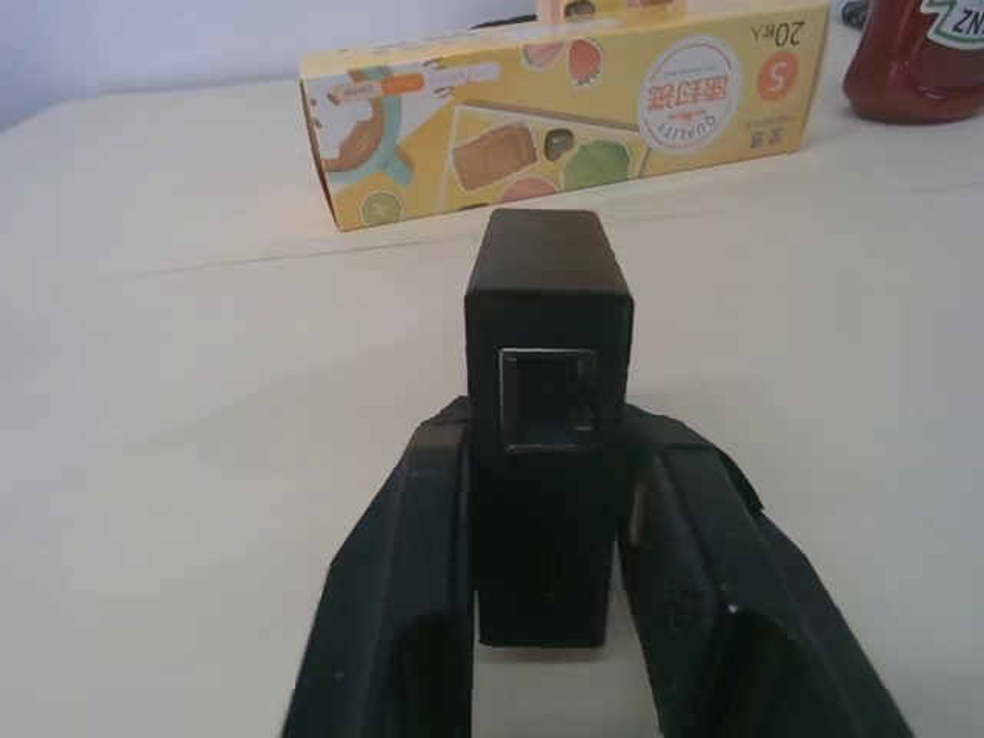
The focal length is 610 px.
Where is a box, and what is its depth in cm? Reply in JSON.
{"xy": [508, 114], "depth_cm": 22.7}
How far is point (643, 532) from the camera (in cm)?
7.6
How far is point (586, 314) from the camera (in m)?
0.07
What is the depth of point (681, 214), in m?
0.23
